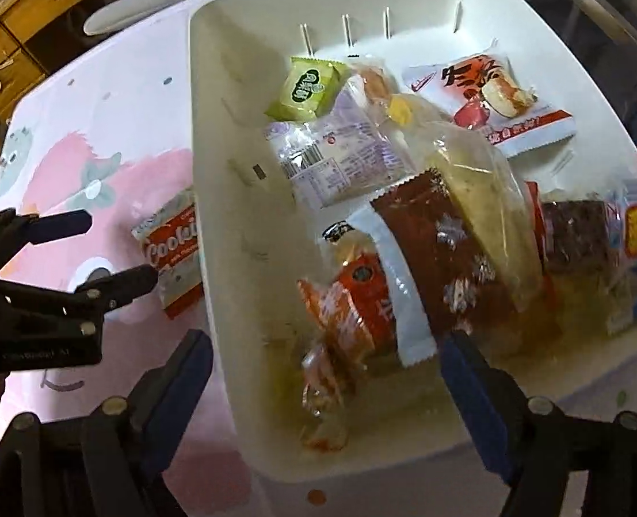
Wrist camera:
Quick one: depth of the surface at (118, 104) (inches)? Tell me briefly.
The z-distance from the camera to the surface at (118, 104) is 12.6 in.
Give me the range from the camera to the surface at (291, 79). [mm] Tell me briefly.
The surface at (291, 79) has a depth from the camera of 262 mm.
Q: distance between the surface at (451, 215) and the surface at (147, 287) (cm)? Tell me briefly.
The 3D distance between the surface at (451, 215) and the surface at (147, 287) comes to 17.2 cm.
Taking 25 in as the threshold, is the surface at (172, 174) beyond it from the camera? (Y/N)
N
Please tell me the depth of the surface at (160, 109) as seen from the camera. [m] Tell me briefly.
The distance between the lens and the surface at (160, 109) is 0.304 m.
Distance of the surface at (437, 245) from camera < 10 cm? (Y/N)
N
